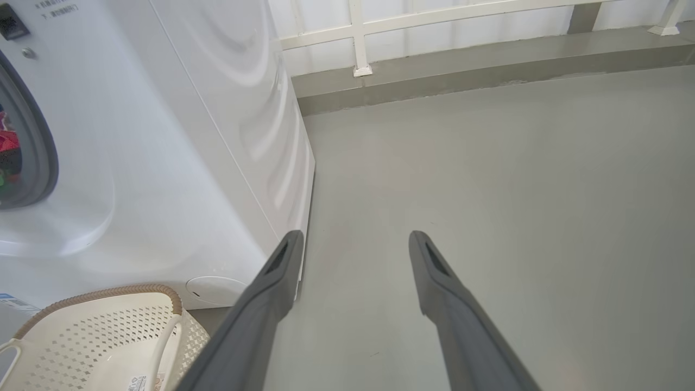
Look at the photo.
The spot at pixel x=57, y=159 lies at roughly 10.9 inches from the camera.
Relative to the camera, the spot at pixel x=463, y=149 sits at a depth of 29.2 inches.
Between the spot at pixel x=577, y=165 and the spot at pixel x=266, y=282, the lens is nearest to the spot at pixel x=266, y=282.
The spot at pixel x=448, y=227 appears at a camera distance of 22.3 inches.
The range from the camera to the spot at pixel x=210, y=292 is 17.7 inches.
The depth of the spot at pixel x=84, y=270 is 15.6 inches.
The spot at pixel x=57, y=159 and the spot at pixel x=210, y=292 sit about 10.6 inches from each other.
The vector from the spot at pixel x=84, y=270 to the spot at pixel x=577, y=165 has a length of 39.6 inches.
